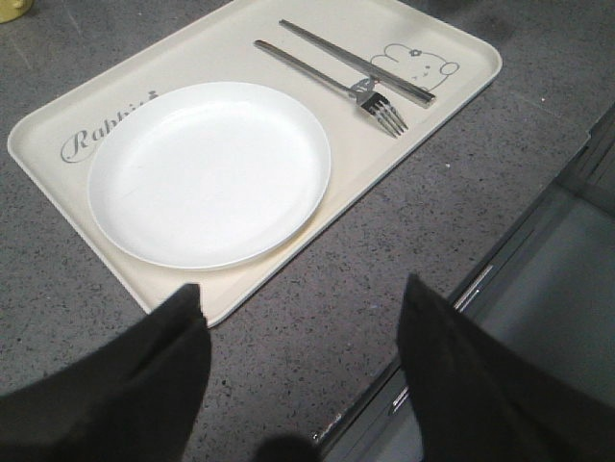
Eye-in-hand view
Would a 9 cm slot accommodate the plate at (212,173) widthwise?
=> nope
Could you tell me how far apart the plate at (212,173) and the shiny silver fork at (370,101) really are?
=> 14.4 cm
